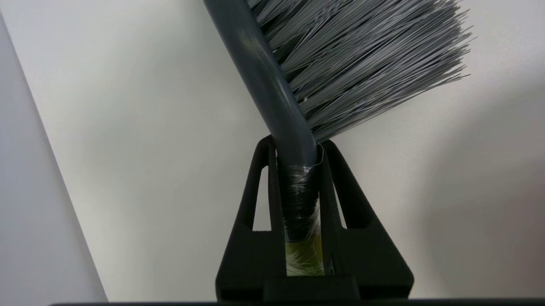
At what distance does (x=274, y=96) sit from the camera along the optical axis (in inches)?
4.10

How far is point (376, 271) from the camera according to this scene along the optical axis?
0.066 metres

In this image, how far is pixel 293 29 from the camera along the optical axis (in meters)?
0.106

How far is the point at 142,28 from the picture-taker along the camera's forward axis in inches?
7.19

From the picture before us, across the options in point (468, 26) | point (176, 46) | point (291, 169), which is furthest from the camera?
point (176, 46)

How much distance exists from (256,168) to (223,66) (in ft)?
0.299

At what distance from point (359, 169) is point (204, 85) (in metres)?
0.108

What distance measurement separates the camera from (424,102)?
138 millimetres

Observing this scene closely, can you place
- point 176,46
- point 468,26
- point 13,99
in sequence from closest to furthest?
point 468,26 → point 176,46 → point 13,99

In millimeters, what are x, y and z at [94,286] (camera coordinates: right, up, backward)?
(-148, -106, -221)

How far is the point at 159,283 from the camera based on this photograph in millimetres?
202

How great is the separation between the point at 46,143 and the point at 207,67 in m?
0.157

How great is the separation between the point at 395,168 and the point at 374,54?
2.58 inches

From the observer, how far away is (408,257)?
14.9 centimetres

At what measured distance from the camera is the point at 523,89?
0.412ft

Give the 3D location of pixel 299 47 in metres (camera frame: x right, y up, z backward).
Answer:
(0.009, 0.043, -0.108)

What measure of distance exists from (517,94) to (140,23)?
220 mm

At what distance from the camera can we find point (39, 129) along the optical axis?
0.715 feet

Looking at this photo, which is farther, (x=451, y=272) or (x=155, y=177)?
(x=155, y=177)

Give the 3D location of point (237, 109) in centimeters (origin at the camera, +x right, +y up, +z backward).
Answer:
(-2.4, 2.9, -16.9)

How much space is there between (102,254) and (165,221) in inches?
2.78

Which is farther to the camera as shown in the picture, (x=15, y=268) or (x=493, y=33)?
(x=15, y=268)
